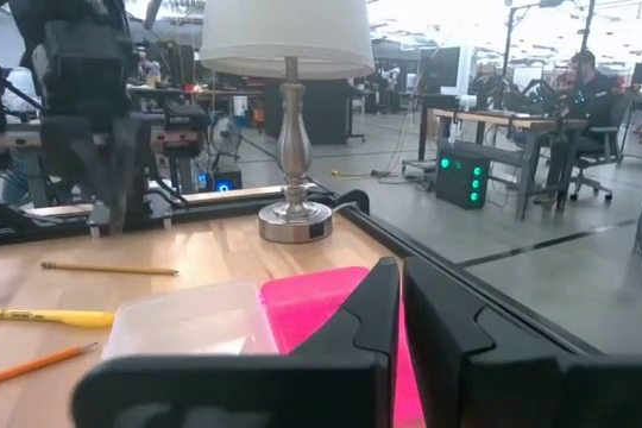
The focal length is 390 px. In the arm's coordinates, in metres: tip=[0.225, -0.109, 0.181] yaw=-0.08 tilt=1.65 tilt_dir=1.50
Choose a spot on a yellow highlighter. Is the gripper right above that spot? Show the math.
Yellow highlighter: pixel (80, 319)
Where the gripper would land: below the picture
Error right in the picture ≈ -0.308 m
Error up in the picture ≈ 0.251 m
Picture right, in the arm's axes = (cos(yaw), sin(yaw)) = (cos(-0.08), sin(-0.08)) = (0.997, -0.080)
Picture up, in the arm's axes = (-sin(yaw), cos(yaw)) = (0.080, 0.997)
Move = error right × picture right + error up × picture up = -0.308 × (0.997, -0.080) + 0.251 × (0.080, 0.997) = (-0.287, 0.275) m
Goal = tip + move = (0.225, -0.109) + (-0.287, 0.275) = (-0.062, 0.166) m
Length of the move = √((-0.287)² + 0.275²) = 0.397 m
Lined up (within 0.02 m)? 0.397 ≥ 0.02, so no
